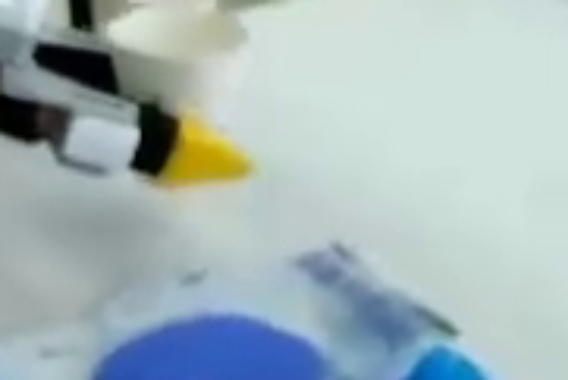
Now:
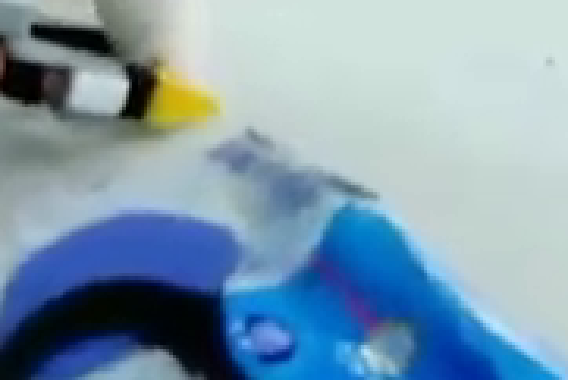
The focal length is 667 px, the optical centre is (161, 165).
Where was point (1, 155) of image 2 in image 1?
[84, 230]
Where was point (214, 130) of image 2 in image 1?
[297, 232]
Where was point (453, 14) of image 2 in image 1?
[527, 131]
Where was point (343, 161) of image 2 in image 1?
[420, 281]
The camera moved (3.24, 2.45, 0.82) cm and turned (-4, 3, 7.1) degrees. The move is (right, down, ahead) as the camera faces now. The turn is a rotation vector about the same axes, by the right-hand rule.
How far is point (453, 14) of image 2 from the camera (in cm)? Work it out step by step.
Match in image 1: (527, 131)
Lens distortion: too large to triangulate
Estimated depth ≈ 49.3 cm
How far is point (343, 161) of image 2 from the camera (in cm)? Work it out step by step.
Match in image 1: (420, 281)
Lens distortion: too large to triangulate
Estimated depth ≈ 34.3 cm
